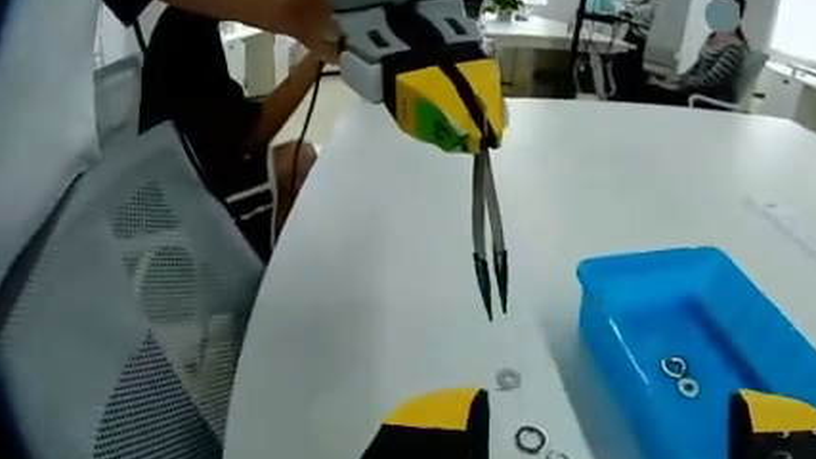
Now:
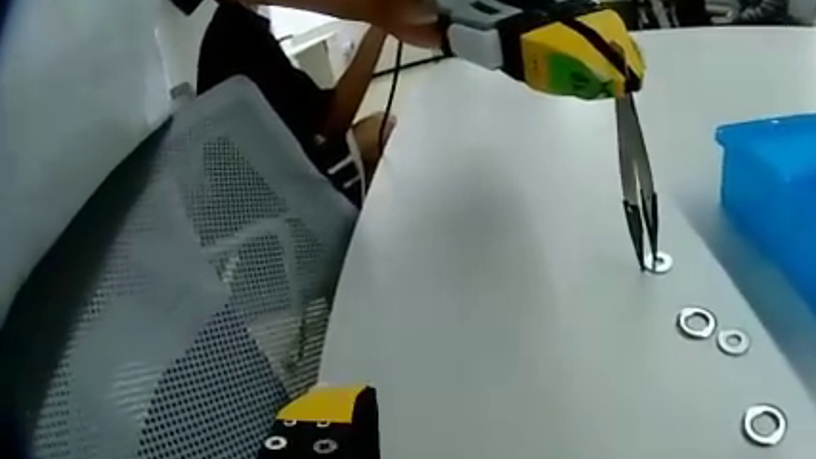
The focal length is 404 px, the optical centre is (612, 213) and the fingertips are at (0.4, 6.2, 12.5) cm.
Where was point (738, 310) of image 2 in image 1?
[570, 434]
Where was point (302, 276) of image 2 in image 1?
[208, 320]
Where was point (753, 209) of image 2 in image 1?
[601, 343]
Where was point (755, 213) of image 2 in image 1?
[602, 348]
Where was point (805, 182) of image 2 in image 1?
[664, 312]
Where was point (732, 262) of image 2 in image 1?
[575, 388]
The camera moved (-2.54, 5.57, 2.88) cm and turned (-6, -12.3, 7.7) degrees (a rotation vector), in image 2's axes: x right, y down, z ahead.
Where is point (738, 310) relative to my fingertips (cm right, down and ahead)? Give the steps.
Same point in image 1: (570, 434)
Lens distortion: too large to triangulate
Depth by eye ≈ 19.3 cm
Right of the camera ≈ 6.4 cm
Down from the camera ≈ 4.9 cm
Offset = (right, down, depth) - fingertips = (6.4, 4.9, 19.3) - (0.4, 6.2, 12.5) = (6.0, -1.3, 6.8) cm
Between the fingers? no
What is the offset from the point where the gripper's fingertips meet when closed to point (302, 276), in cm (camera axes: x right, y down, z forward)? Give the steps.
Same point in image 1: (208, 320)
Lens distortion: too large to triangulate
Depth by eye ≈ 21.4 cm
Right of the camera ≈ -21.1 cm
Down from the camera ≈ 4.3 cm
Offset = (right, down, depth) - fingertips = (-21.1, 4.3, 21.4) - (0.4, 6.2, 12.5) = (-21.5, -1.9, 8.9) cm
Between the fingers? no
